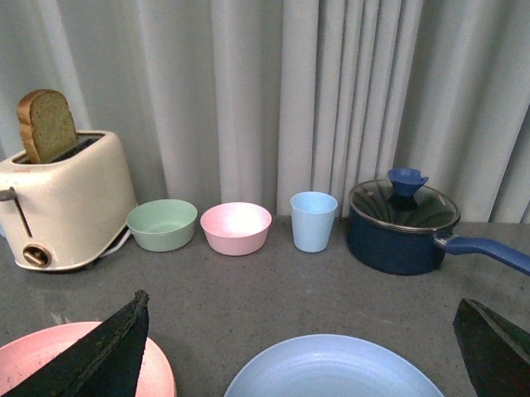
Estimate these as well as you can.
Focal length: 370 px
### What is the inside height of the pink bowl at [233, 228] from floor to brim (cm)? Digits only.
4.0

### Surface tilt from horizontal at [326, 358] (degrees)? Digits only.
25

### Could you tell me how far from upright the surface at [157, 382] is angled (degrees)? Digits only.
48

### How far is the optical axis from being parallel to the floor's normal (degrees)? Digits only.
63

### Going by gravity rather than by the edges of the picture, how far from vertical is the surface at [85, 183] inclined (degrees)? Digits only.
4

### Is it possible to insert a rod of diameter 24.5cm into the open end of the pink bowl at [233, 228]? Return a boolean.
false

